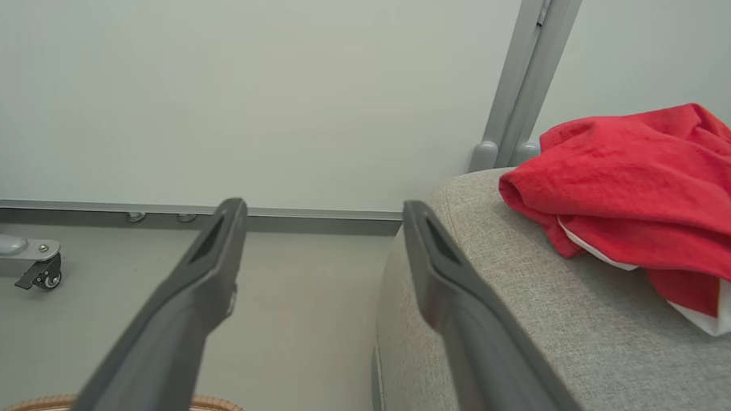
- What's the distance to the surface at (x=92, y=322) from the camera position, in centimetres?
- 58 centimetres
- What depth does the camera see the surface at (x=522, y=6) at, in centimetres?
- 56 centimetres
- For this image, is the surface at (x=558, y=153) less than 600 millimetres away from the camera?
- yes
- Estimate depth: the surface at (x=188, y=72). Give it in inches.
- 22 inches
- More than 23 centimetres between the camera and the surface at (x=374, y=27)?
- yes
